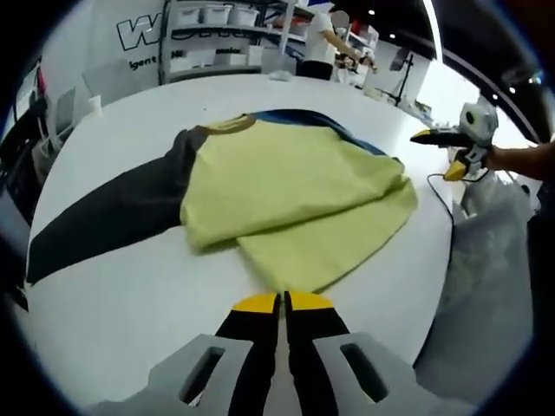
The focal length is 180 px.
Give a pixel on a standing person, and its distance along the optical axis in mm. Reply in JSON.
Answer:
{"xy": [323, 53], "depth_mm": 1163}

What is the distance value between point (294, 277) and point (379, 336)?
105 millimetres

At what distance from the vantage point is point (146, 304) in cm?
10.9

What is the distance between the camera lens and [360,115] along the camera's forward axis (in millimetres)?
605

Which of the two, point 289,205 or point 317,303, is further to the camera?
point 289,205

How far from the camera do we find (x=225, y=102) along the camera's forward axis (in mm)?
438

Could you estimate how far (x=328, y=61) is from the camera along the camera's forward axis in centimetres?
122.3

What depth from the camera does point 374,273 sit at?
0.556ft

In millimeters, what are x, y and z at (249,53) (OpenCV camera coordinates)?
(-396, -1940, 1681)

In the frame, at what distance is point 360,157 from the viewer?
311 mm

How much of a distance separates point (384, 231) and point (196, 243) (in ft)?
0.716

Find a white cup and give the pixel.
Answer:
[94,106]

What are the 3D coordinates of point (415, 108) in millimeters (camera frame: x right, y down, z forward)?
(2490, -1828, 2341)

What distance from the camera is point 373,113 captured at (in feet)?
2.395

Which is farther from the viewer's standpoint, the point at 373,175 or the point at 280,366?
the point at 373,175

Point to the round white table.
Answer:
(130, 295)

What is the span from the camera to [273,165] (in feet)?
0.841

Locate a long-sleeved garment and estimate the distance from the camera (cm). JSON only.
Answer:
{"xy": [290, 182], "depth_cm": 23.8}

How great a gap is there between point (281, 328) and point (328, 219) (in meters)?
0.128

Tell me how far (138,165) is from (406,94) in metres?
3.945

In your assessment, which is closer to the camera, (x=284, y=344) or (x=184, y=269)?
(x=284, y=344)
